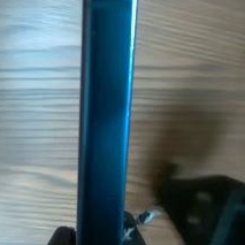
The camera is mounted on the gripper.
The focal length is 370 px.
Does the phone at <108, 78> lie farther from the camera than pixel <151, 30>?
Nope.
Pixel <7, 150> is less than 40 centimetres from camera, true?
Yep.
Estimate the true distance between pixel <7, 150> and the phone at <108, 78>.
It's about 264 millimetres.
